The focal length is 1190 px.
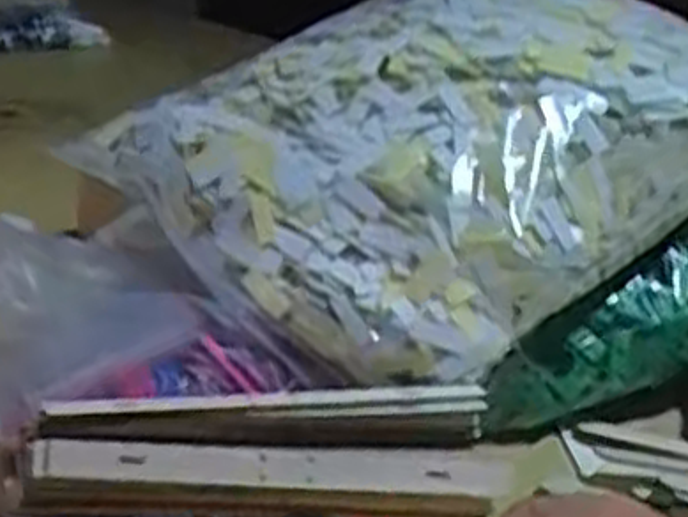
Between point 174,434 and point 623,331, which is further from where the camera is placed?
point 623,331

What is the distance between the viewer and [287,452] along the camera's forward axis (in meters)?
0.505

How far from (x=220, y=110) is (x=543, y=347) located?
21.6 centimetres

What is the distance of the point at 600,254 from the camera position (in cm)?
62.1

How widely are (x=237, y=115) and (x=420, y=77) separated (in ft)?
0.321

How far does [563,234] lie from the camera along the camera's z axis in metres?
0.606

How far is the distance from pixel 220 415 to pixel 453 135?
19.5cm

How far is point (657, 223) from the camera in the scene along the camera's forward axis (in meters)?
0.643

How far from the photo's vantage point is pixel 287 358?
1.904 ft

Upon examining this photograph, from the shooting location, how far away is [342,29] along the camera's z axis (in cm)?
66.7

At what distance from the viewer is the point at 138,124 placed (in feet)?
2.137

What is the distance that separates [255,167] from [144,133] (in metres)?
0.081

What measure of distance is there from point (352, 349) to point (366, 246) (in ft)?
0.164

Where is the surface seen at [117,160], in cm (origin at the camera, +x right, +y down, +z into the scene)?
(-12.6, -5.5, 65.4)

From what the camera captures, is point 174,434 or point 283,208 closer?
point 174,434

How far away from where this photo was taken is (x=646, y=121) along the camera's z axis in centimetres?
64.0

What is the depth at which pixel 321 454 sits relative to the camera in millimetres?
510

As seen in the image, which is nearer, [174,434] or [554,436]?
[174,434]

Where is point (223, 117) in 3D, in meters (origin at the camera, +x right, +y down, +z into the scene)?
(-0.064, -0.074, 0.627)

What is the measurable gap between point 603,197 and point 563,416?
0.130 metres

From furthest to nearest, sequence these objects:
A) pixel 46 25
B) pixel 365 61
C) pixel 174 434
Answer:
1. pixel 46 25
2. pixel 365 61
3. pixel 174 434

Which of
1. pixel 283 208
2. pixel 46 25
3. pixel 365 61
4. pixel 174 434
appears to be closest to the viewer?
pixel 174 434

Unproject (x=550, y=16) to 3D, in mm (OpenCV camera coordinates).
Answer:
(113, -132, 663)
